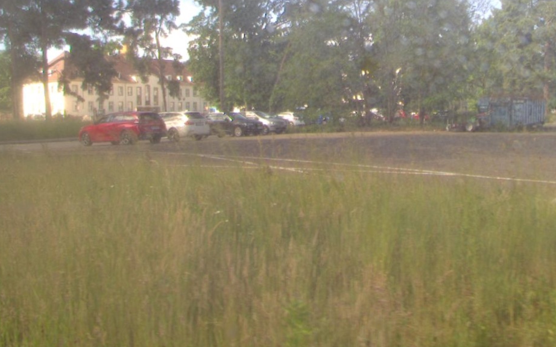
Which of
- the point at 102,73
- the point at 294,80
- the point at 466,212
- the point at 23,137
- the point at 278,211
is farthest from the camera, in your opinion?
the point at 102,73

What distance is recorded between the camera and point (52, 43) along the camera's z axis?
4843 cm

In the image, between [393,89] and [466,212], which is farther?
[393,89]

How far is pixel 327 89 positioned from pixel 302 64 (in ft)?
14.4

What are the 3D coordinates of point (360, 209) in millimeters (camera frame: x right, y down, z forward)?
(698, 285, 4965)

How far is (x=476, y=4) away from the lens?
1153 inches

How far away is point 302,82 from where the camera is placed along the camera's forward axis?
118 ft

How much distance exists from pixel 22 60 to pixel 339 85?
2248 inches

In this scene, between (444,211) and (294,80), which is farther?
(294,80)

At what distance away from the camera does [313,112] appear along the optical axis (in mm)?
34026

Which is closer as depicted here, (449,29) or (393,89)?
(449,29)

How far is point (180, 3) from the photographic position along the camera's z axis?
21.0 m

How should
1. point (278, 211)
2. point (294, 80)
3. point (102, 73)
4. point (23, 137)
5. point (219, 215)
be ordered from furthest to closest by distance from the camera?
1. point (102, 73)
2. point (23, 137)
3. point (294, 80)
4. point (219, 215)
5. point (278, 211)

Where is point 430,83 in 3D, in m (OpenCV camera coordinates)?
(8.09, -4.57, 30.53)

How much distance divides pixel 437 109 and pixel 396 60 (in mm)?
4270

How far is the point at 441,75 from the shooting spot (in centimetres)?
2959

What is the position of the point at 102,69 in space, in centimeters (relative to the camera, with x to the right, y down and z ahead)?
(-1297, -748, 4471)

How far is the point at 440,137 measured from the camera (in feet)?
81.3

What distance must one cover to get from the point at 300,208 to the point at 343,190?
18.6 inches

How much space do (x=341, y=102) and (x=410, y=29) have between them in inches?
205

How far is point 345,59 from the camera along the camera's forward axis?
3062 cm

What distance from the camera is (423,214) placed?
19.3 ft

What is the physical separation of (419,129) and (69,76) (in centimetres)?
2534
